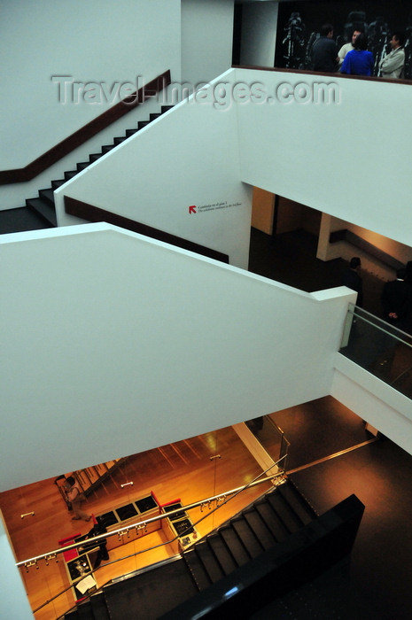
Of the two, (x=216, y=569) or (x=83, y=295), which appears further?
(x=216, y=569)

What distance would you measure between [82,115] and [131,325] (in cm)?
491

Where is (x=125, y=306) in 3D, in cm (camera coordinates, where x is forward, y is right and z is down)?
(448, -76, -4)

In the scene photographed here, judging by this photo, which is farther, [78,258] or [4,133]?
[4,133]

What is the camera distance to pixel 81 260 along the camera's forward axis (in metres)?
4.07

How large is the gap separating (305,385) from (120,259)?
3356 millimetres

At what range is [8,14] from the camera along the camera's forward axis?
268 inches

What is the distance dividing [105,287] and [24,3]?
5232mm

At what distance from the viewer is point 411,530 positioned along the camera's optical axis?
7762mm

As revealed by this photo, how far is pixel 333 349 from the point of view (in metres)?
6.36

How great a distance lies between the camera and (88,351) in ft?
14.9

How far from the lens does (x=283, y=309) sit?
5504mm

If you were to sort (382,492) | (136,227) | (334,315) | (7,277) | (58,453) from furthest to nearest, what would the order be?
(382,492) → (136,227) → (334,315) → (58,453) → (7,277)

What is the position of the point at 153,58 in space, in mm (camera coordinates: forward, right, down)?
(8180, -904, -4360)

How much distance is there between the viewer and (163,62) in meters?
8.32

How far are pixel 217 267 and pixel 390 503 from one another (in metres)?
6.04

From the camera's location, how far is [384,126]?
5.59m

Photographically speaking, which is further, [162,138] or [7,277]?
[162,138]

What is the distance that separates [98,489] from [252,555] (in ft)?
12.8

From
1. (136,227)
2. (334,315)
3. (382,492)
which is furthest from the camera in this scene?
(382,492)

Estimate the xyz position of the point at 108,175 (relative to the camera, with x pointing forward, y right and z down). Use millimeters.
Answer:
(6727, -1386, -1909)

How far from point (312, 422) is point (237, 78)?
6838 mm

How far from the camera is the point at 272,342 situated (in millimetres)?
5645
